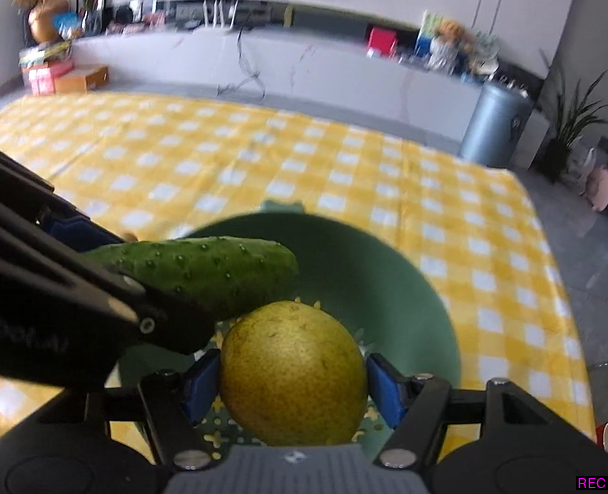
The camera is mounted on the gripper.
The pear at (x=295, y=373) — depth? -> Roughly 0.11 m from the viewpoint.
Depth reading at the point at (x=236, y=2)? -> That's 1.56 m.
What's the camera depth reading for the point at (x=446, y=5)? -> Depth: 1.36 m.
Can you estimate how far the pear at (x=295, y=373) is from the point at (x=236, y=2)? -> I'd say 2.04 m.
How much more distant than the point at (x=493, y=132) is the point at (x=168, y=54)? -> My estimate is 0.31 m.
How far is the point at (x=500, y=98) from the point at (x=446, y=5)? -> 0.63 m or so.
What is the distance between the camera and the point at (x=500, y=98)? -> Maybe 1.21 m.
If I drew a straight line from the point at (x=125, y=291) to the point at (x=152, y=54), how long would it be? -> About 2.05 m apart.
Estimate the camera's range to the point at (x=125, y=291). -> The camera is 0.08 m from the point at (x=125, y=291).
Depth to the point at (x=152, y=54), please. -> About 1.62 m.
